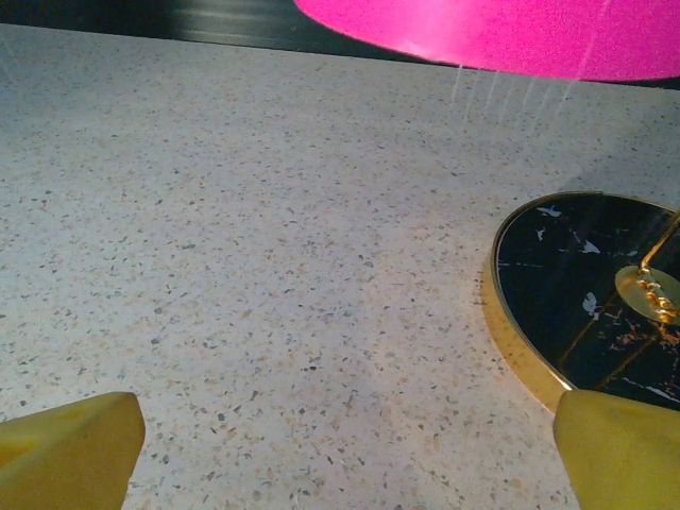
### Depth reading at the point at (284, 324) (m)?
0.201 m

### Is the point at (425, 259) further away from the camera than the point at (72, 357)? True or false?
true

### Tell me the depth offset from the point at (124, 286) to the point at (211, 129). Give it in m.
0.106 m

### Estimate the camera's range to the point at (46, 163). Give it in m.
0.281 m

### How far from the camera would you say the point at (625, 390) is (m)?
0.163 m

